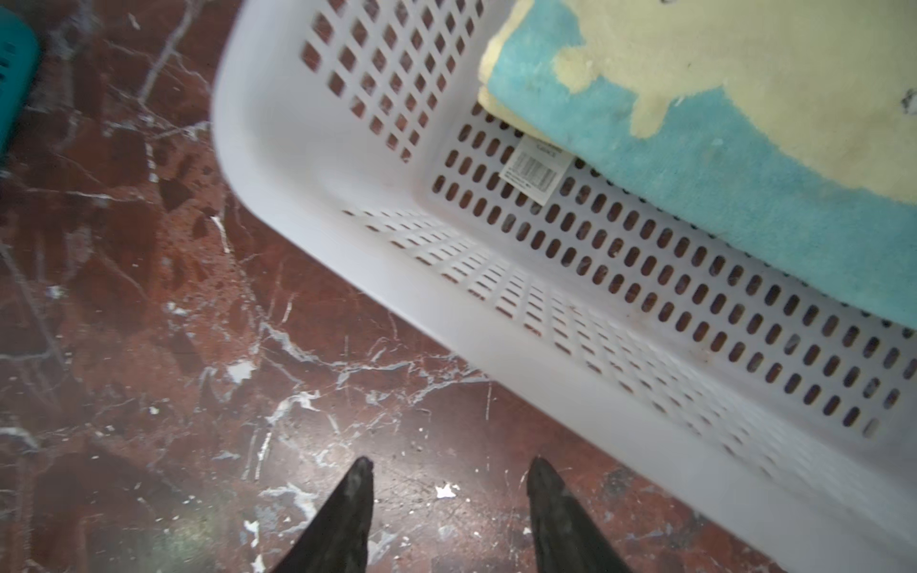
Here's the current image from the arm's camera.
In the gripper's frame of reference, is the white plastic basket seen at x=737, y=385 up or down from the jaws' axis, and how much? Down: 3.1 cm
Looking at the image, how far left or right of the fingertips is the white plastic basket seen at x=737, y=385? Right: 15.4 cm
